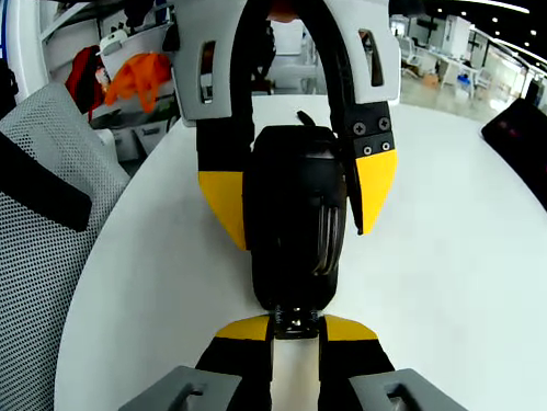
the small blade hook at pixel (295, 319) / the tape measure at pixel (292, 212) distance (cm):
6.5
the spot at pixel (277, 311)/the tape measure at pixel (292, 212) farther from lens:
spot at pixel (277, 311)
measured depth of the small blade hook at pixel (295, 319) (cm):
11.9
the spot at pixel (100, 193) camera distance (cm):
20.9
the spot at pixel (149, 148) distance from viewpoint (cm):
131.2
the spot at pixel (217, 305) depth value (cm):
14.1
